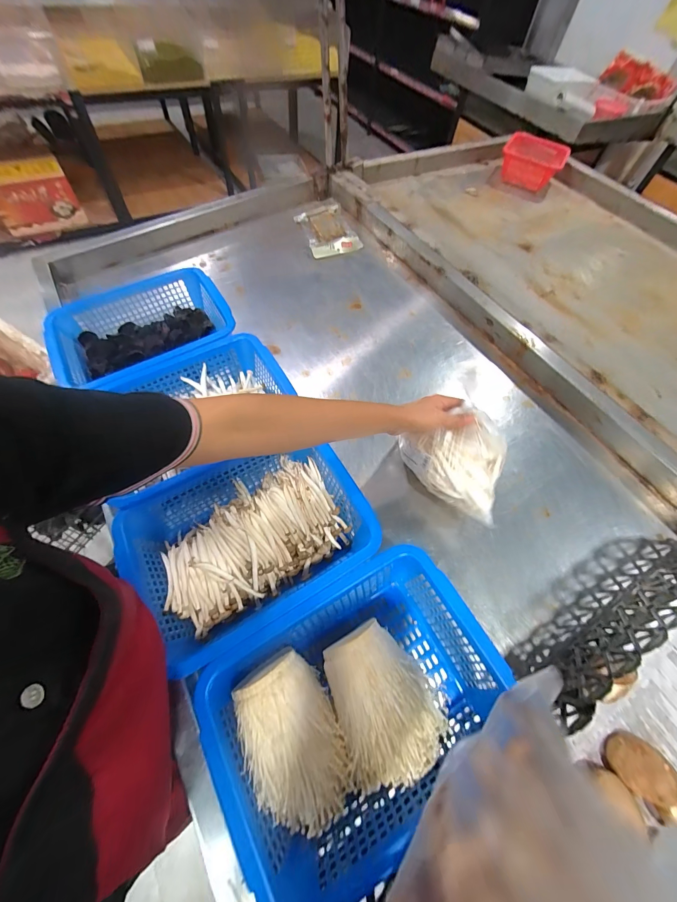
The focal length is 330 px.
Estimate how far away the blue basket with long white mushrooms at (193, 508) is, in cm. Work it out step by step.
Opposite edges: (143, 601), (345, 469)
Real size ≈ 32.8 cm
Apparent size = sqrt((345 - 143)^2 + (601 - 469)^2) = 241 px
Distance from the camera = focal length * real size / apparent size = 330 * 32.8 / 241 = 44.9 cm
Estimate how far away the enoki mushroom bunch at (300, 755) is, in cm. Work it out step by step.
Opposite edges: (267, 664), (320, 835)
Real size ≈ 18.7 cm
Apparent size = sqrt((320 - 267)^2 + (835 - 664)^2) = 179 px
Distance from the camera = focal length * real size / apparent size = 330 * 18.7 / 179 = 34.5 cm
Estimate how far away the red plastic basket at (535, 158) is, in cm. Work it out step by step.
Opposite edges: (503, 147), (563, 168)
Real size ≈ 20.8 cm
Apparent size = sqrt((563 - 503)^2 + (168 - 147)^2) = 64 px
Distance from the camera = focal length * real size / apparent size = 330 * 20.8 / 64 = 107.2 cm
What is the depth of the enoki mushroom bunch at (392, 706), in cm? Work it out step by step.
Opposite edges: (365, 622), (413, 784)
Real size ≈ 18.9 cm
Apparent size = sqrt((413 - 365)^2 + (784 - 622)^2) = 169 px
Distance from the camera = focal length * real size / apparent size = 330 * 18.9 / 169 = 36.9 cm
